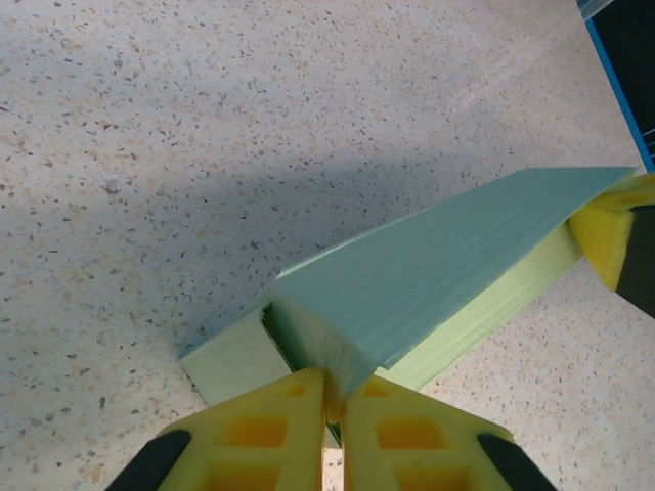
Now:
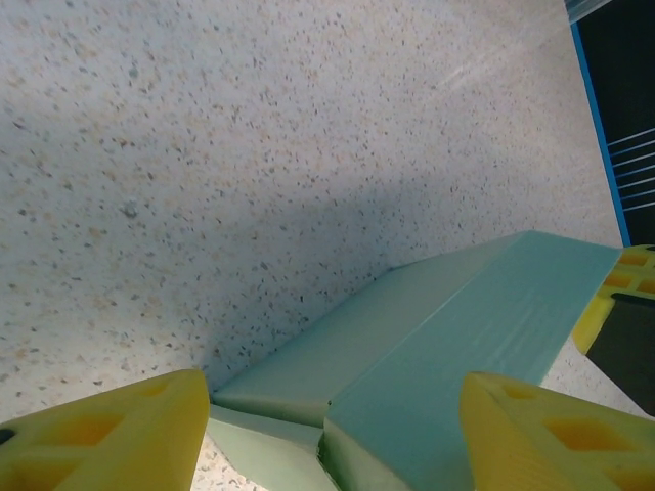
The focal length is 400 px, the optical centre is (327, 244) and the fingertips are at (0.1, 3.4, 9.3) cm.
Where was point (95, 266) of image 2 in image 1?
[73, 239]
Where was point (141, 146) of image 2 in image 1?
[124, 129]
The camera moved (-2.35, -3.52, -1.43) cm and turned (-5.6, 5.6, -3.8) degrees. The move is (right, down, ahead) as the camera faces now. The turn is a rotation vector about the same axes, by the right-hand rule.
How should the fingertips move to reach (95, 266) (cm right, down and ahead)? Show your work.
Match in image 1: (73, 239)
Lens distortion: small
With the camera's turn undone = (73, 239) rotated by (5.6, -5.6, 3.8) degrees = (14, 178)
Shift in y = 178 - 266 = -88 px
Pixels from centre = 178 - 244 = -66 px
Depth = (focal length * move down - pixels from centre * move ahead) / shift = (400 * (-3.52) - (-66) * (-1.43)) / (-88) = (-1408 - 94.38) / (-88) = -1502.38 / (-88) = 17.1 cm
Right of the camera = (x - centre x) * depth / focal length = (95 - 327) * 17.1 / 400 = -9.9 cm
Down from the camera = (y - centre y) * depth / focal length = (266 - 244) * 17.1 / 400 = 0.9 cm
From the fingertips = (right, down, depth) - fingertips = (-9.9, 0.9, 17.1) - (0.1, 3.4, 9.3) = (-10.0, -2.5, 7.8) cm
Between the fingers? no
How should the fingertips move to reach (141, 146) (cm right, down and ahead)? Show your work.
Match in image 1: (124, 129)
Lens distortion: small
With the camera's turn undone = (124, 129) rotated by (5.6, -5.6, 3.8) degrees = (74, 61)
Shift in y = 61 - 146 = -85 px
Pixels from centre = 61 - 244 = -183 px
Depth = (focal length * move down - pixels from centre * move ahead) / shift = (400 * (-3.52) - (-183) * (-1.43)) / (-85) = (-1408 - 261.69) / (-85) = -1669.69 / (-85) = 19.6 cm
Right of the camera = (x - centre x) * depth / focal length = (141 - 327) * 19.6 / 400 = -9.1 cm
Down from the camera = (y - centre y) * depth / focal length = (146 - 244) * 19.6 / 400 = -4.8 cm
From the fingertips = (right, down, depth) - fingertips = (-9.1, -4.8, 19.6) - (0.1, 3.4, 9.3) = (-9.2, -8.2, 10.3) cm
Between the fingers? no
